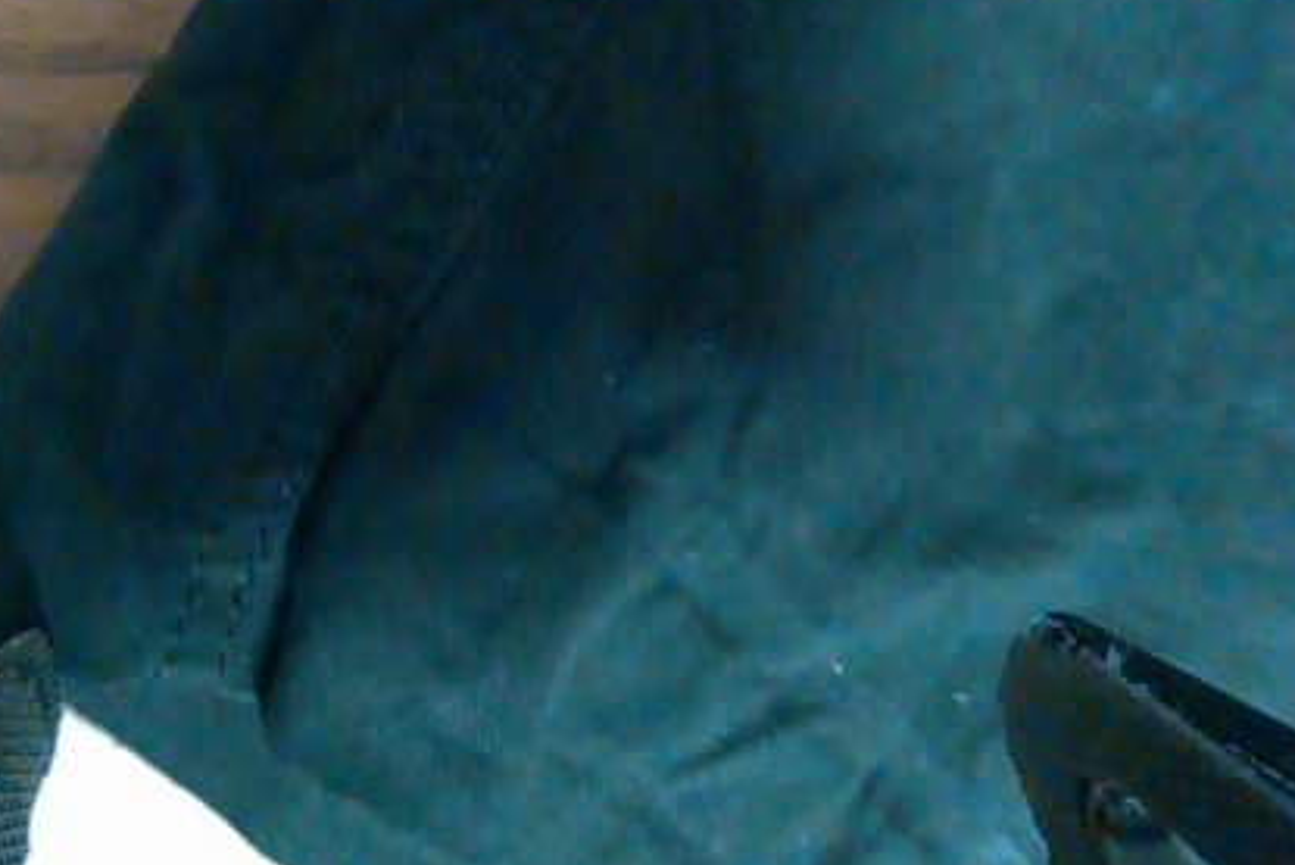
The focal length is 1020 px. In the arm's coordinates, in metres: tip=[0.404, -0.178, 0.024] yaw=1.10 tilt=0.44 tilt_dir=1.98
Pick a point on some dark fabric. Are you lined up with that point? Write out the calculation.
Dark fabric: pixel (781, 254)
Spot straight below the gripper: (461, 569)
Gap right in the picture ~ 0.043 m
Gap up in the picture ~ 0.037 m
Picture right, in the arm's axes = (cos(yaw), sin(yaw)) = (cos(1.10), sin(1.10)) = (0.454, 0.891)
Picture up, in the arm's axes = (-sin(yaw), cos(yaw)) = (-0.891, 0.454)
Move = gap right * picture right + gap up * picture up = 0.043 * (0.454, 0.891) + 0.037 * (-0.891, 0.454) = (-0.013, 0.055) m
Target = tip + move = (0.404, -0.178) + (-0.013, 0.055) = (0.391, -0.123) m
Distance to move = sqrt((-0.013)**2 + 0.055**2) = 0.057 m
Lined up (within 0.02 m)? 0.057 >= 0.02, so no
